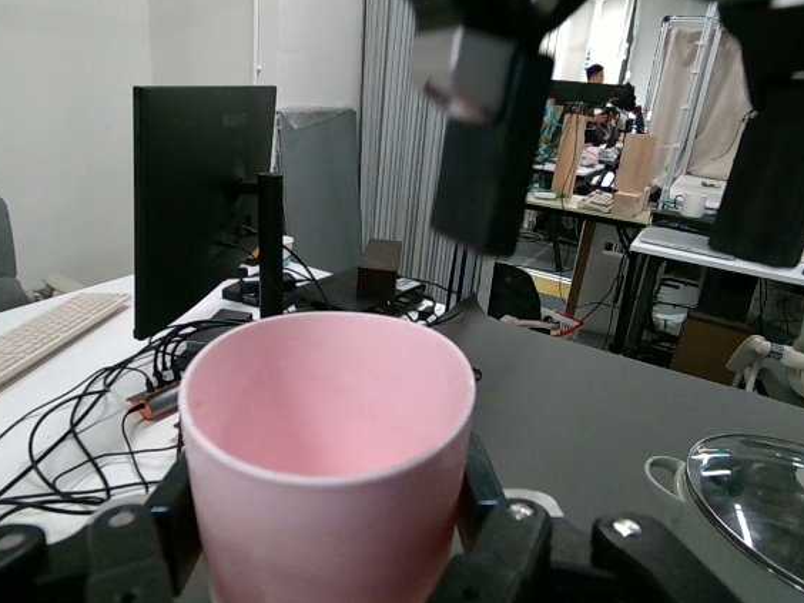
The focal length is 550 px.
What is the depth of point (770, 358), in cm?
173.9
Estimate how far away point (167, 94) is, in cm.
67.2
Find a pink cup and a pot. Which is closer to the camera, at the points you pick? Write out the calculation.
Pink cup: pixel (325, 419), depth ≈ 15.8 cm
Pot: pixel (743, 502), depth ≈ 49.9 cm
Depths: 15.8 < 49.9
Closer to the camera: pink cup
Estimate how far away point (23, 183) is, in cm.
209.5
